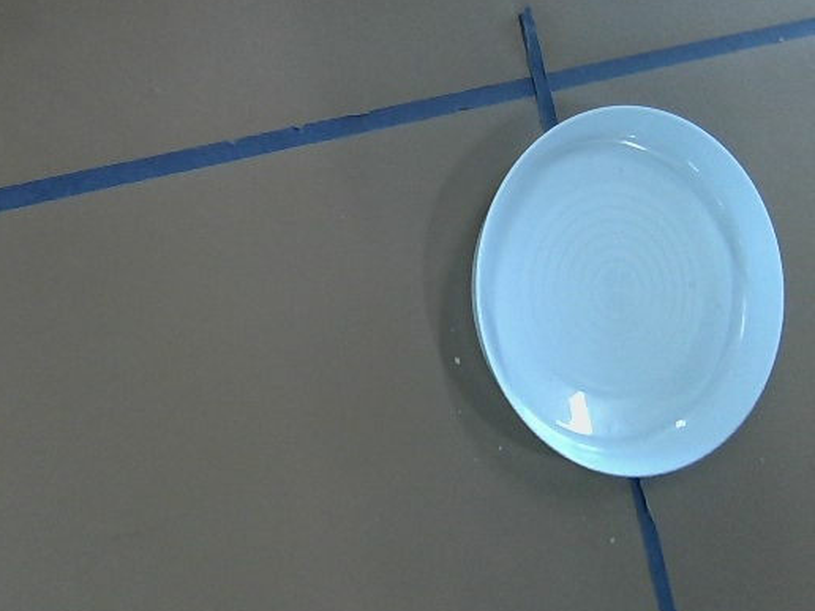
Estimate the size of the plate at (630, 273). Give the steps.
Actual size: about 18.9 cm
Edge pixels: (627, 106), (627, 474)
Size in the image = 474 - 106 = 368 px
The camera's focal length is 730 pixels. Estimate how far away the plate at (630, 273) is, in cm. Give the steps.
Distance from the camera = focal length * actual size / size in the image = 730 * 18.9 / 368 = 37.5 cm
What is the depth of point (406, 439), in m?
0.355
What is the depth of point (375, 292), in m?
0.352
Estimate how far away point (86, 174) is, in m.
0.314
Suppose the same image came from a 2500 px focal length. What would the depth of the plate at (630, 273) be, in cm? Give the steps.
Distance from the camera = focal length * actual size / size in the image = 2500 * 18.9 / 368 = 128.4 cm
